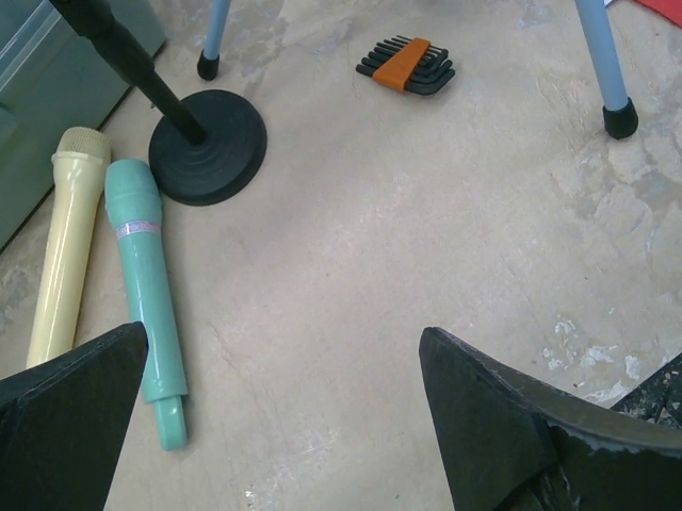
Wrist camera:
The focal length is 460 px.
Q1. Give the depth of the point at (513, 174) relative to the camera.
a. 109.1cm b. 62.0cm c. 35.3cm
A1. c. 35.3cm

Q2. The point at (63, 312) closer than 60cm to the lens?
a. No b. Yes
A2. b. Yes

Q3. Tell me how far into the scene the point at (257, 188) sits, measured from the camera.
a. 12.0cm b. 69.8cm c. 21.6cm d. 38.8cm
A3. d. 38.8cm

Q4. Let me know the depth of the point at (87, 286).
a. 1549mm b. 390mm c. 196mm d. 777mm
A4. b. 390mm

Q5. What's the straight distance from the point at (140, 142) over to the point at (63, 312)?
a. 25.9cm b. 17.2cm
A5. b. 17.2cm

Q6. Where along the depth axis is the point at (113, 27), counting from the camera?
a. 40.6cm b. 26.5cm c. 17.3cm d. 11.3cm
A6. b. 26.5cm

